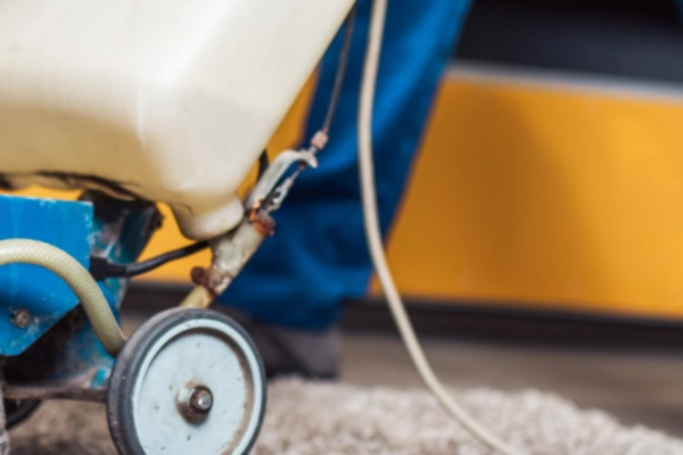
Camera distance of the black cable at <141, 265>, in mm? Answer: Approximately 1309 mm
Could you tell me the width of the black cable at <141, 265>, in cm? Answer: Approximately 1.1 cm
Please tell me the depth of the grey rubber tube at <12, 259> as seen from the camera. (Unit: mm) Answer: Approximately 1141 mm
